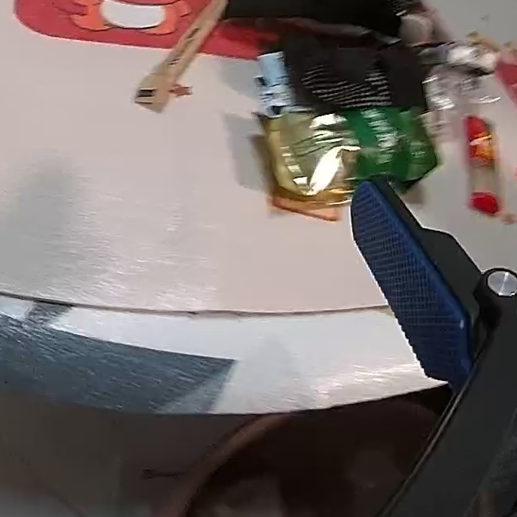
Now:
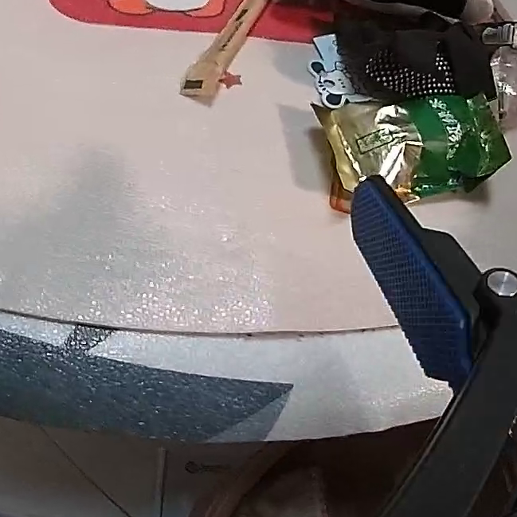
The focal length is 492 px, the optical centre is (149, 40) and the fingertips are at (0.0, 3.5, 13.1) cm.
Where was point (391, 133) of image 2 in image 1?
[327, 138]
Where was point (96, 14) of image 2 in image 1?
[59, 29]
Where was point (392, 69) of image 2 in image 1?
[329, 82]
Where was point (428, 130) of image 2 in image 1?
[364, 137]
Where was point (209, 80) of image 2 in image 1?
[161, 90]
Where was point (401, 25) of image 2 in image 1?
[342, 43]
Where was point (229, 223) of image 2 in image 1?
[175, 215]
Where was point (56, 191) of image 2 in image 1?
[17, 181]
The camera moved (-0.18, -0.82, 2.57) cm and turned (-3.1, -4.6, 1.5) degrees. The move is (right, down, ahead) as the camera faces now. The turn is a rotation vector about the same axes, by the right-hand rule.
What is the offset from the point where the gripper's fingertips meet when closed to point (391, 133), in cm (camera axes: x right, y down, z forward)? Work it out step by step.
Same point in image 1: (327, 138)
Lens distortion: too large to triangulate
Estimated depth: about 21.0 cm
Right of the camera: about 11.5 cm
Down from the camera: about 4.4 cm
From the fingertips = (right, down, depth) - fingertips = (11.5, 4.4, 21.0) - (0.0, 3.5, 13.1) = (11.5, 0.9, 7.9) cm
If I closed now, would that point be between the fingertips? no
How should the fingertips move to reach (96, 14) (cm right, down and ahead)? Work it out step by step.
Same point in image 1: (59, 29)
Lens distortion: small
Without the rotation = (59, 29) rotated by (3.1, 4.6, -1.5) degrees = (99, 4)
Disparity in y = 4 - 14 = -10 px
Pixels from centre = 4 - 40 = -36 px
Depth = (focal length * move down - pixels from centre * move ahead) / disparity = (492 * (-0.82) - (-36) * 2.57) / (-10) = (-403.44 - (-92.52)) / (-10) = -310.92 / (-10) = 31.1 cm
Right of the camera = (x - centre x) * depth / focal length = (96 - 149) * 31.1 / 492 = -3.4 cm
Down from the camera = (y - centre y) * depth / focal length = (14 - 40) * 31.1 / 492 = -1.6 cm
From the fingertips = (right, down, depth) - fingertips = (-3.4, -1.6, 31.1) - (0.0, 3.5, 13.1) = (-3.4, -5.1, 18.0) cm
If I closed now, would that point be between the fingertips? no
